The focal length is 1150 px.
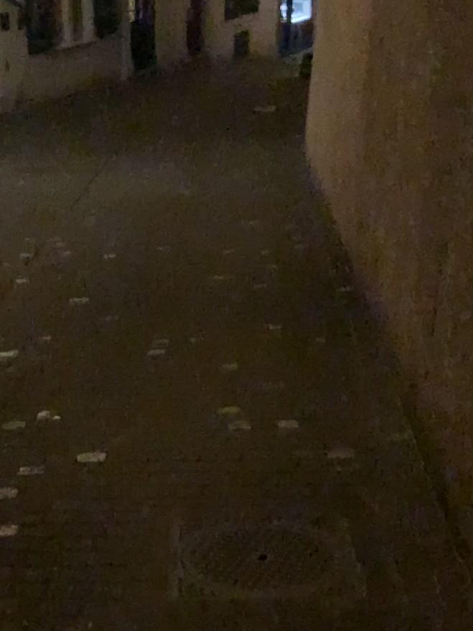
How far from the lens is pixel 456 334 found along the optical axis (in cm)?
334

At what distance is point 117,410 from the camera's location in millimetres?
4474

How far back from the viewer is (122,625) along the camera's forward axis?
2823 mm

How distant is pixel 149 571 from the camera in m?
3.13

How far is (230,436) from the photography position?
4.17 m

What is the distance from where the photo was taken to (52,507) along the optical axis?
11.8 ft

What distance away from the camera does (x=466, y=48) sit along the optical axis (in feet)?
11.0

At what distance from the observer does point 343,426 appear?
4.23 m

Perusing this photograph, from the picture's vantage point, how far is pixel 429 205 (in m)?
4.00
